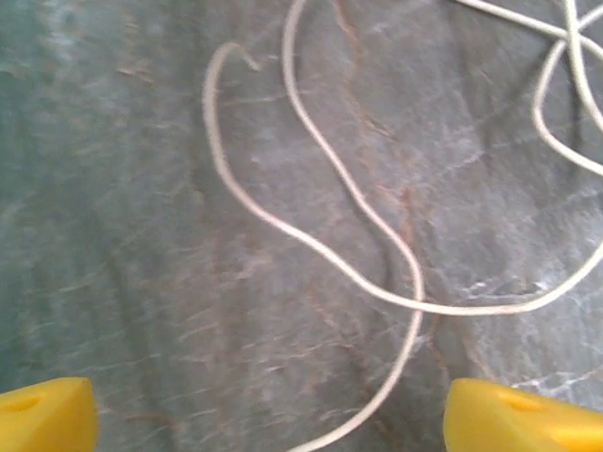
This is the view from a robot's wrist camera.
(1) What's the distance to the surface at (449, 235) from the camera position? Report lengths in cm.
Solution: I'd estimate 12.7 cm.
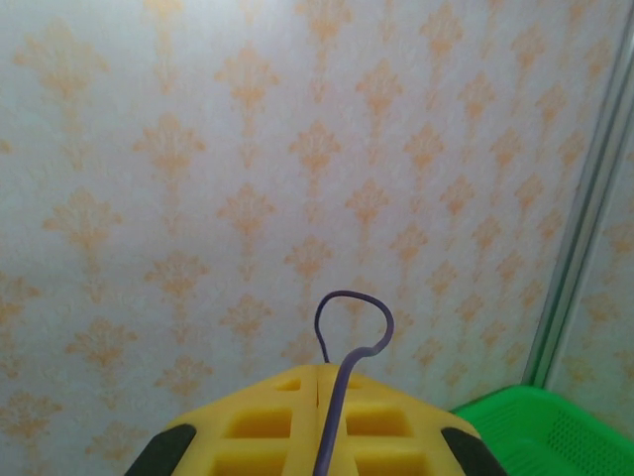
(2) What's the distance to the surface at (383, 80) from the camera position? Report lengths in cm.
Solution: I'd estimate 40.8 cm.
